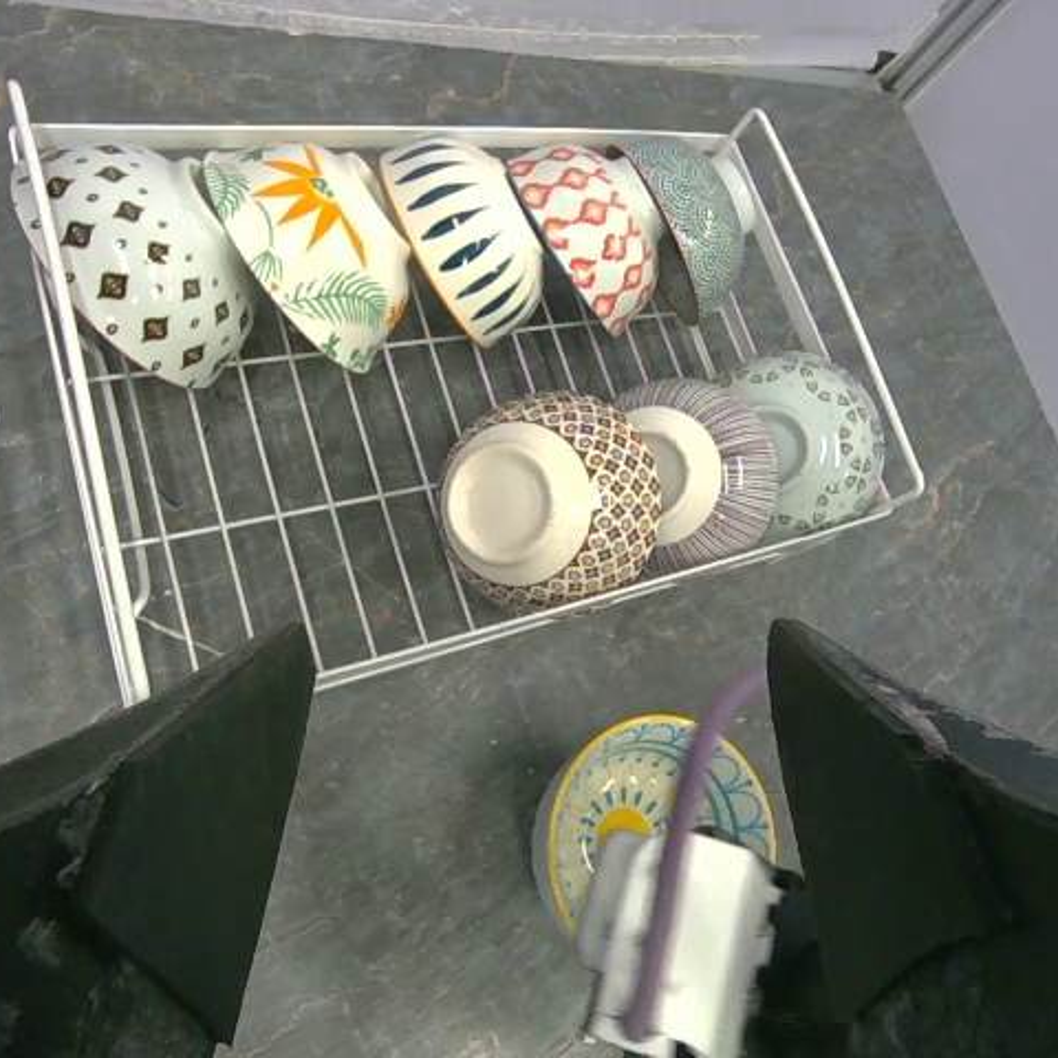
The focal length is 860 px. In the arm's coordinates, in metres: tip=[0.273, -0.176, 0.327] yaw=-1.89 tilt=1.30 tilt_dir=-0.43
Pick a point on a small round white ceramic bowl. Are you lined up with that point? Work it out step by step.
Small round white ceramic bowl: pixel (459, 210)
Spot straight below the gripper: (297, 801)
Gap right in the image ≈ 0.030 m
Gap up in the image ≈ 0.257 m
Image right, in the arm's axes = (cos(yaw), sin(yaw)) = (cos(-1.89), sin(-1.89)) = (-0.314, -0.949)
Image up, in the arm's axes = (-sin(yaw), cos(yaw)) = (0.949, -0.314)
Move = gap right * image right + gap up * image up = 0.030 * (-0.314, -0.949) + 0.257 * (0.949, -0.314) = (0.234, -0.109) m
Target = tip + move = (0.273, -0.176) + (0.234, -0.109) = (0.507, -0.285) m
Distance to move = sqrt(0.234^2 + (-0.109)^2) = 0.258 m
Lined up (within 0.02 m)? 0.258 >= 0.02, so no
